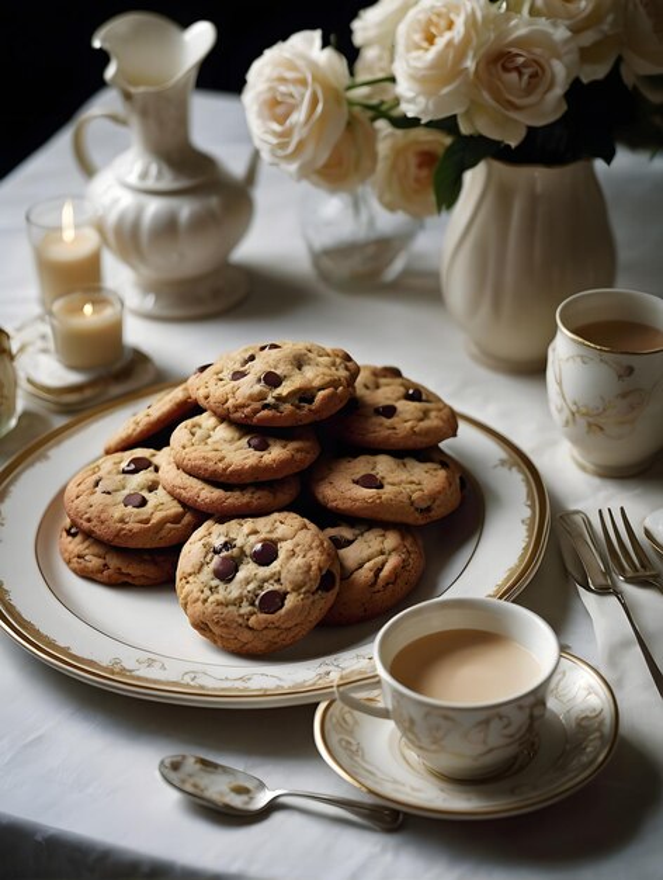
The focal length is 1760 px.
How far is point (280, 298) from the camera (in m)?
1.305
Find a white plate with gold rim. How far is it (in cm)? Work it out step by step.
Location: (489, 799)
Endpoints: (332, 768), (615, 737)
Apparent size = √((615 − 332)² + (768 − 737)²) = 285 px
Real size ≈ 13.4 cm
Depth = focal length × real size / apparent size = 1760 × 13.4 / 285 = 82.8 cm
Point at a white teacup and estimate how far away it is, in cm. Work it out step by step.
Location: (462, 681)
Endpoints: (339, 697), (555, 667)
Apparent size = √((555 − 339)² + (697 − 667)²) = 218 px
Real size ≈ 10.2 cm
Depth = focal length × real size / apparent size = 1760 × 10.2 / 218 = 82.3 cm
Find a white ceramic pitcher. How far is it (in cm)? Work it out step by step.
Location: (163, 175)
Endpoints: (138, 14), (188, 315)
Apparent size = √((188 − 138)² + (315 − 14)²) = 305 px
Real size ≈ 21.7 cm
Depth = focal length × real size / apparent size = 1760 × 21.7 / 305 = 125.2 cm
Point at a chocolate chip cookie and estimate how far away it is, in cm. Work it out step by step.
Location: (277, 384)
Endpoints: (194, 390), (356, 377)
Apparent size = √((356 − 194)² + (390 − 377)²) = 163 px
Real size ≈ 9.1 cm
Depth = focal length × real size / apparent size = 1760 × 9.1 / 163 = 98.3 cm
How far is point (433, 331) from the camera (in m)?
1.247
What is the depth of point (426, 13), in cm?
101.8
